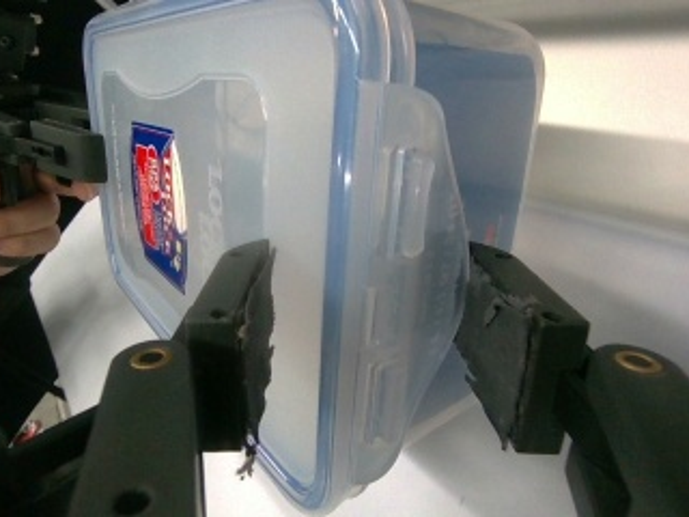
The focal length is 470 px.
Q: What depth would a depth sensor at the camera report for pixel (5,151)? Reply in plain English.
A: The camera is 22.3 cm from pixel (5,151).
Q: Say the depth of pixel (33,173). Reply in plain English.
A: 27.9 cm.
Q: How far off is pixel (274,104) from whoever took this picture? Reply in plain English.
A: Roughly 8.9 cm.
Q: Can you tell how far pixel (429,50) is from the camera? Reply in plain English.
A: It's about 8.7 cm away.
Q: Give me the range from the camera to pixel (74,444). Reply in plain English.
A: Approximately 5.8 cm.
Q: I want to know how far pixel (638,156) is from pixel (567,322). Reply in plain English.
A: I get 13.1 cm.
